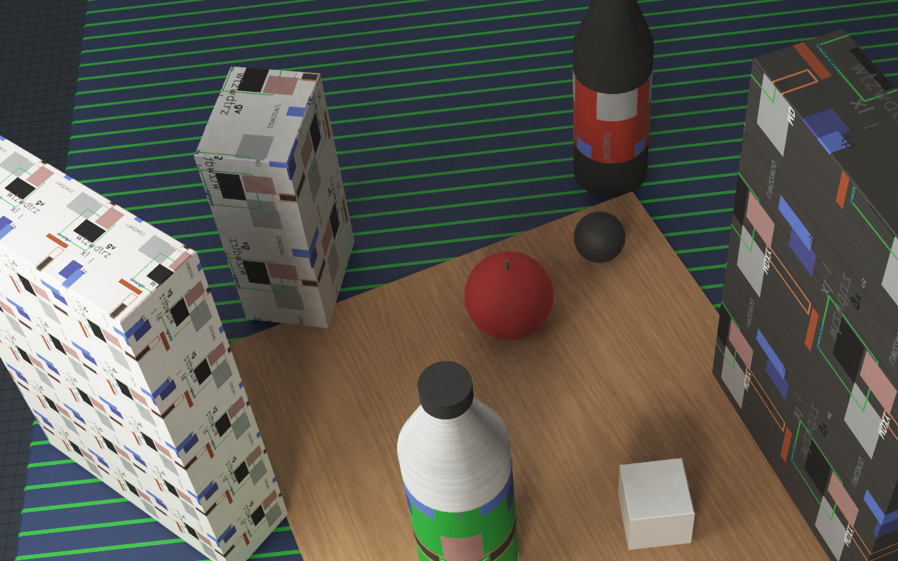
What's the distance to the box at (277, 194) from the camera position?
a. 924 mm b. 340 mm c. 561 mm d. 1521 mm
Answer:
a
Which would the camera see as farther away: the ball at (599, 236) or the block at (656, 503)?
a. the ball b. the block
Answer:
a
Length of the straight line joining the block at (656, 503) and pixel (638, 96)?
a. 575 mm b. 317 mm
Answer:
b
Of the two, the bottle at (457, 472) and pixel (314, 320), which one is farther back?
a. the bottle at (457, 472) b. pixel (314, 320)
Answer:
b
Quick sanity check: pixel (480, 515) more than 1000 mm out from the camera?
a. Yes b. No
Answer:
b
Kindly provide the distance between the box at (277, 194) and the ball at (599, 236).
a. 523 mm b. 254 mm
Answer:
b
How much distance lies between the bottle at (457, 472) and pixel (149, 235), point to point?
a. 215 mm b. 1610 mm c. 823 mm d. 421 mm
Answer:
a
